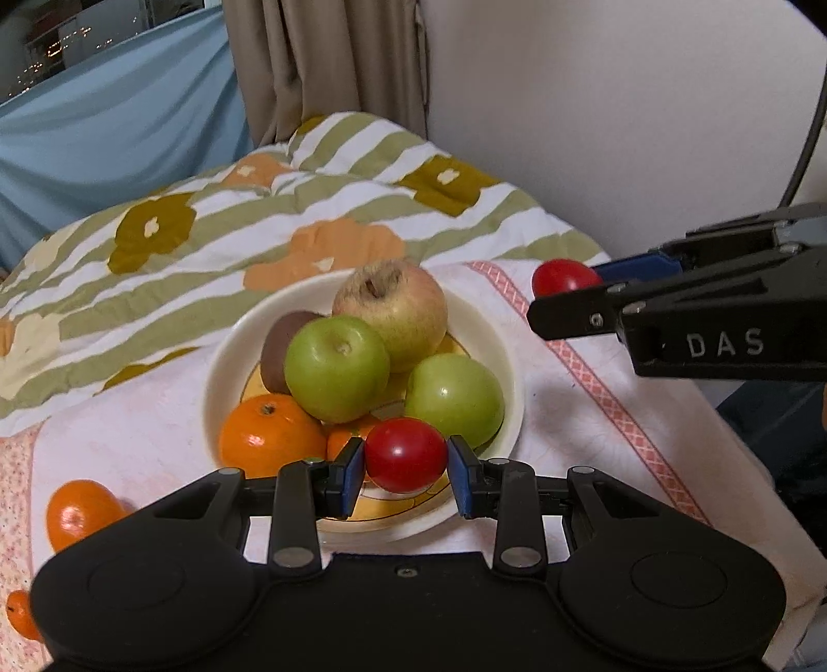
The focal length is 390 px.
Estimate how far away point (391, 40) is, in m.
0.987
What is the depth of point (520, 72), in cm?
77.6
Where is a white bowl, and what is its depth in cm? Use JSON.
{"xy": [484, 341], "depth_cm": 25.7}
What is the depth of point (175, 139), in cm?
101.7
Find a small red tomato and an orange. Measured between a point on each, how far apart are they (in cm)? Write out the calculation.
Small red tomato: at (406, 453), depth ≈ 13.8 cm
Orange: at (268, 432), depth ≈ 18.2 cm
Offset across the image ≈ 6.9 cm
Depth offset = 18.2 − 13.8 = 4.4 cm
Straight-line distance = √(offset across the image² + depth offset²) = √(6.9² + 4.4²) = 8.2 cm
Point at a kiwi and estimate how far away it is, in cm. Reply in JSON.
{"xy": [285, 327], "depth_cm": 24.4}
